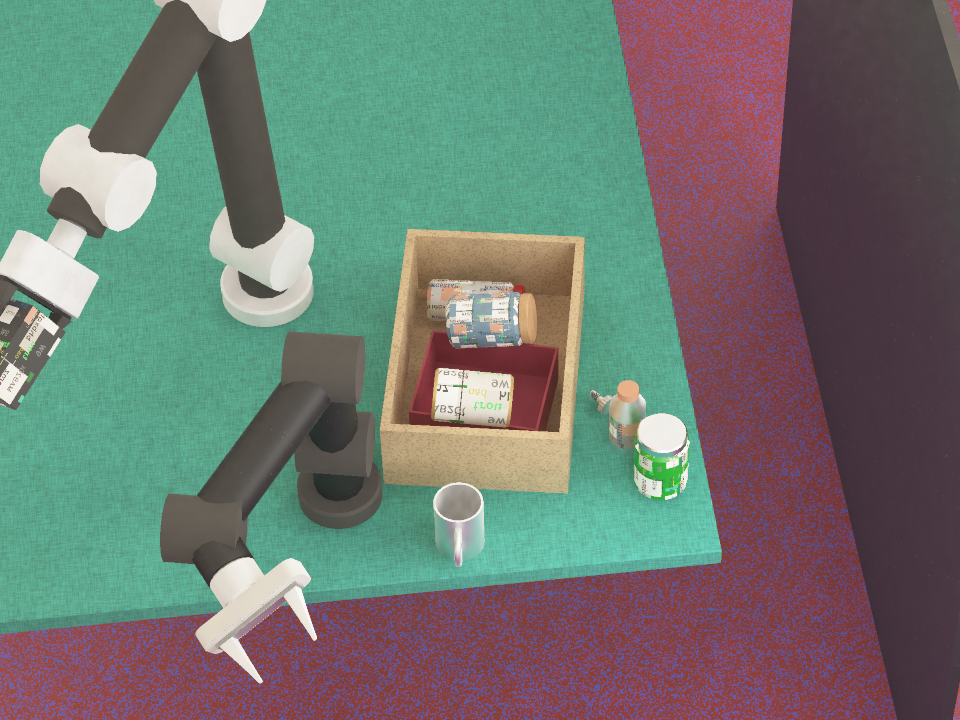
Now determine: pixel (172, 620) or the bottle seen at (625, 417), which is farther from the camera?

pixel (172, 620)

Compute the depth difference, pixel (6, 126) minus the mug seen at (459, 522). In feet, please. Number only.

2.1

Estimate the camera's range to the jar seen at (661, 456). In feet, please. Number only.

12.8

the depth at the can seen at (472, 397)? In feet, please. Number only.

12.9

Work out which of pixel (668, 227) and pixel (515, 263) is closer to the camera.

pixel (515, 263)

